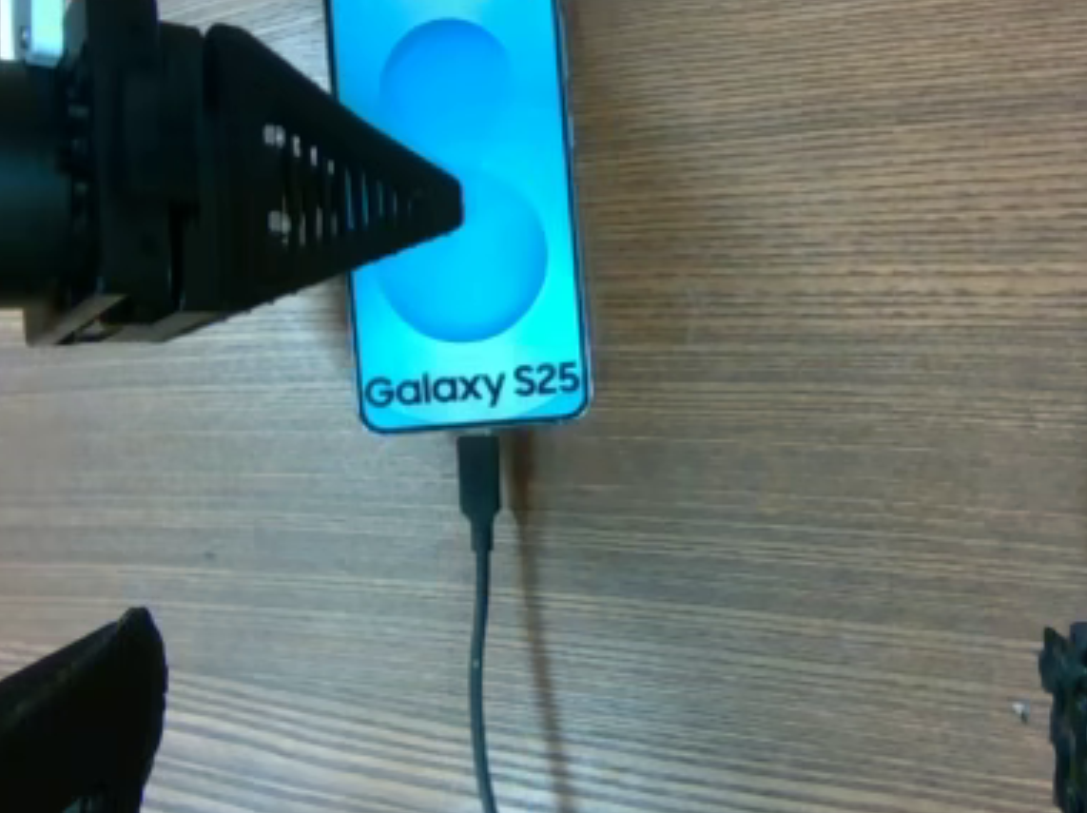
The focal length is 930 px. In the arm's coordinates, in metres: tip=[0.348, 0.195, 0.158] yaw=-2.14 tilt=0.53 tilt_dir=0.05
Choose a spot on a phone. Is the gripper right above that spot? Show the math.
Phone: pixel (443, 7)
Where the gripper would land: (811, 458)
Offset right in the picture ~ -0.103 m
Offset up in the picture ~ 0.128 m
Picture right, in the arm's axes = (cos(yaw), sin(yaw)) = (cos(-2.14), sin(-2.14)) = (-0.539, -0.842)
Picture up, in the arm's axes = (-sin(yaw), cos(yaw)) = (0.842, -0.539)
Move = offset right * picture right + offset up * picture up = -0.103 * (-0.539, -0.842) + 0.128 * (0.842, -0.539) = (0.163, 0.018) m
Target = tip + move = (0.348, 0.195) + (0.163, 0.018) = (0.511, 0.213) m
Length of the move = sqrt(0.163**2 + 0.018**2) = 0.164 m
Lined up (within 0.02 m)? 0.164 >= 0.02, so no
